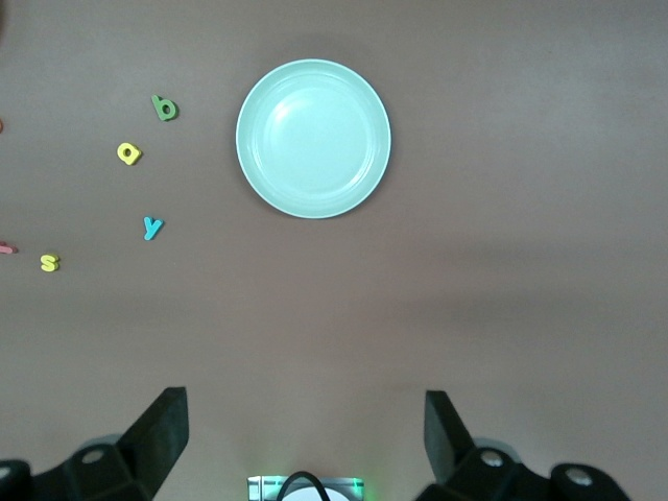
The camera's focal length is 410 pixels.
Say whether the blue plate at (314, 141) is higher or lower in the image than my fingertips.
higher
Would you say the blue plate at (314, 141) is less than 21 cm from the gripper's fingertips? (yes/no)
no
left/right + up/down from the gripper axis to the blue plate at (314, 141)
1.5 cm left; 16.2 cm up
